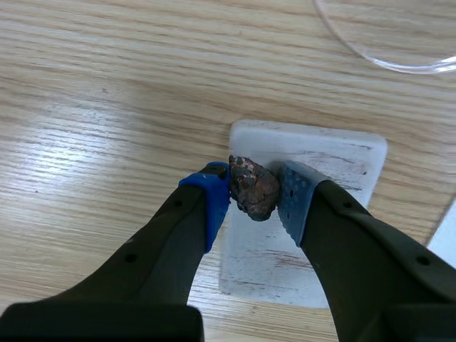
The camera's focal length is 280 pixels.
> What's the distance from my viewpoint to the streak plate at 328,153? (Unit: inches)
4.3 in or so.
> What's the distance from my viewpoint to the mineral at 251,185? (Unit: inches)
5.1 in or so.
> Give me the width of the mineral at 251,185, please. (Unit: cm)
The mineral at 251,185: about 2.5 cm.
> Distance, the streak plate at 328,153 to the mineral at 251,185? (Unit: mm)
Straight line: 37 mm.
